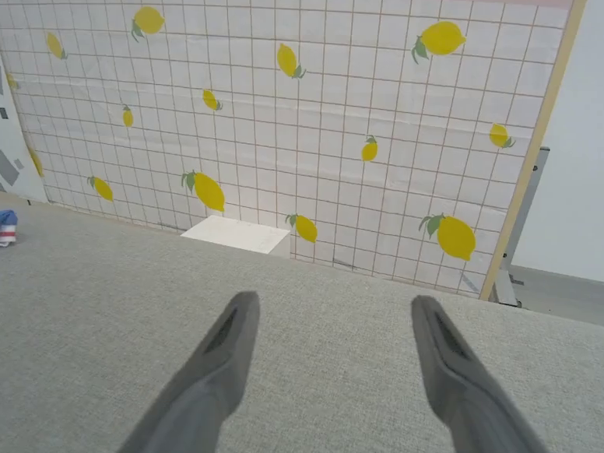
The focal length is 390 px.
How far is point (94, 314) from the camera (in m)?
0.267
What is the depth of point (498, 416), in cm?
7.0
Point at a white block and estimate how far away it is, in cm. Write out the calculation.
Position in the image: (246, 236)
Edges: (195, 225), (290, 244)
Apparent size = √((290 - 195)² + (244 - 225)²) = 97 px
Physical size ≈ 22.4 cm
Depth = focal length · physical size / apparent size = 390 · 22.4 / 97 = 90.1 cm
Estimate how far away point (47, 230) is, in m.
0.381
